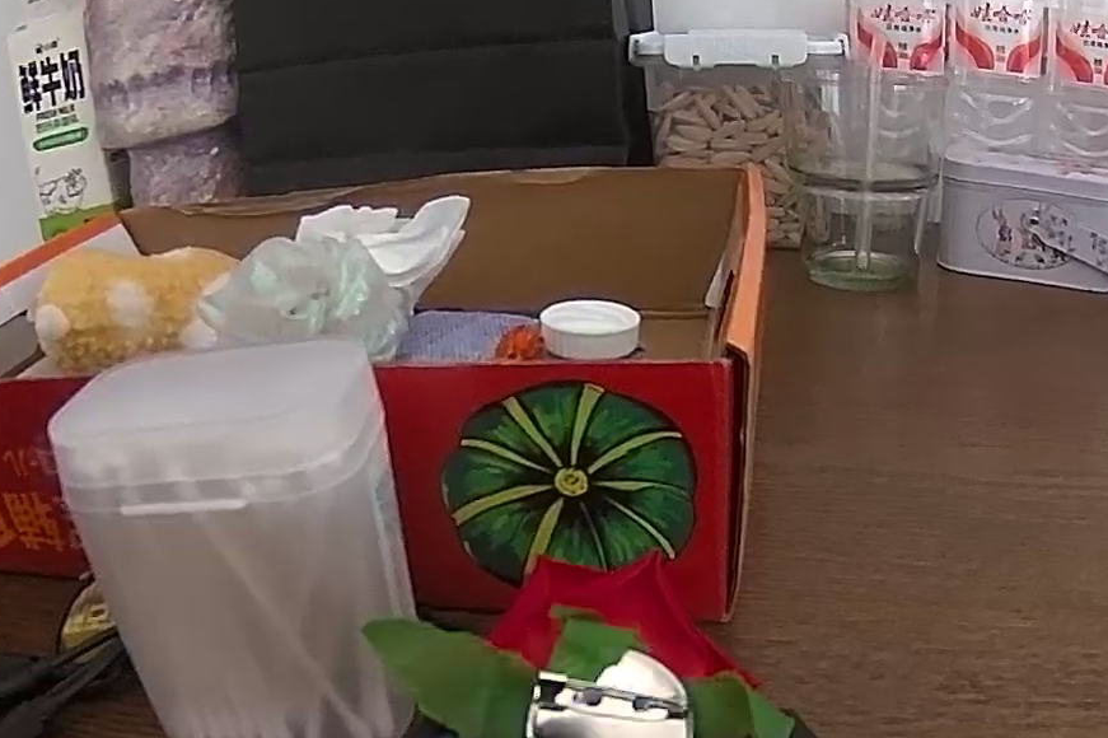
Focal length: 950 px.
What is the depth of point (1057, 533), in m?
0.262
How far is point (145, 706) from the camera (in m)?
0.215
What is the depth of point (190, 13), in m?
0.521
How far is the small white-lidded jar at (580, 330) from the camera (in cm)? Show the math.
Physical size: about 3.0 cm
Edges: (540, 330), (640, 330)
Size in pixels = 640 - 540 = 100 px
Distance = focal length * physical size / size in pixels = 950 * 3.0 / 100 = 28.5 cm
